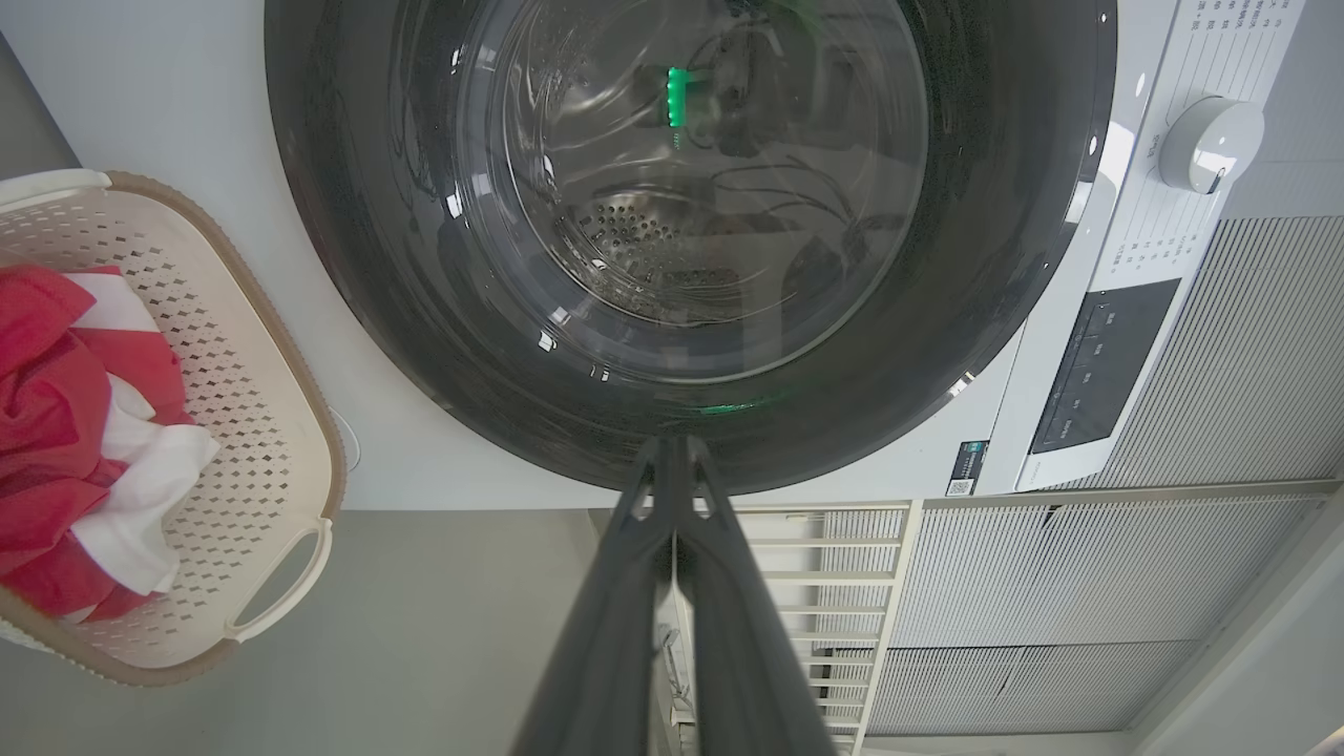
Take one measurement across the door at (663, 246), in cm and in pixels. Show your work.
Real span ≈ 45.4 cm
Edges: (315, 246), (1051, 246)
Apparent span = 1051 − 315 = 736 px
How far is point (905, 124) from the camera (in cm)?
30.9
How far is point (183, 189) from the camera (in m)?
0.36
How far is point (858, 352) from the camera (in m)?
0.36
